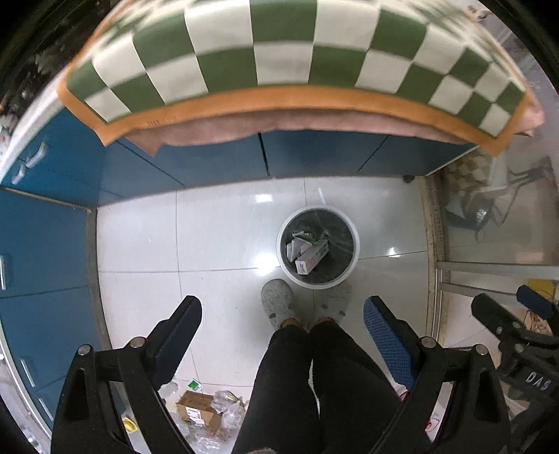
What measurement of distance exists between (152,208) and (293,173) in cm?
70.7

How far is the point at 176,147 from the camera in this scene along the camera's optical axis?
1.516ft

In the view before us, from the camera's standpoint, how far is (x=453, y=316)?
814 mm

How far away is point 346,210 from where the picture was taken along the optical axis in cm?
90.4

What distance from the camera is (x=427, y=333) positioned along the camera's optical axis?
84.9 centimetres

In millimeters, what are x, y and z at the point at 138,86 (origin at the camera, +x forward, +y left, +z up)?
(209, 215, 225)

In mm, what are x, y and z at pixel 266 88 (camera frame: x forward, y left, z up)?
(272, 24, 226)

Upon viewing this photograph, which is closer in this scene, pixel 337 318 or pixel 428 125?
pixel 428 125

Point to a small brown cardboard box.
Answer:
(197,410)

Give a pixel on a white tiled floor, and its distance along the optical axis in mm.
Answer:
(217, 238), 912 mm

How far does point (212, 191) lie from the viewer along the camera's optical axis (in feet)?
3.031

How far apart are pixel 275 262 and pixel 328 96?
704 millimetres

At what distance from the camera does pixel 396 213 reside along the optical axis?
897 millimetres

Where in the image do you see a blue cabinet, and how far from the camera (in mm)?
(314, 154), 608 mm

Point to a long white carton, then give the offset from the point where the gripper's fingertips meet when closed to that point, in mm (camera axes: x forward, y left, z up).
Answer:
(312, 257), offset (565, -99, -35)

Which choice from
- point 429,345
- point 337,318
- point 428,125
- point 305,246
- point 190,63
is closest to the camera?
point 429,345

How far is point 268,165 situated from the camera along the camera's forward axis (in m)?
0.694

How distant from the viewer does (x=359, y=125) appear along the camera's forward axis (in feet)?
1.179

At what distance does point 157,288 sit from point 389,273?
3.618 feet

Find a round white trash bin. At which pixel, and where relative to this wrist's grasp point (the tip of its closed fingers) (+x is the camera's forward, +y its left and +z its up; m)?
(318,281), offset (0.514, -0.113, -0.104)

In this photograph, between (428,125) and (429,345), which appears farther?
(428,125)

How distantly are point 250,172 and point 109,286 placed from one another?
102.7 cm
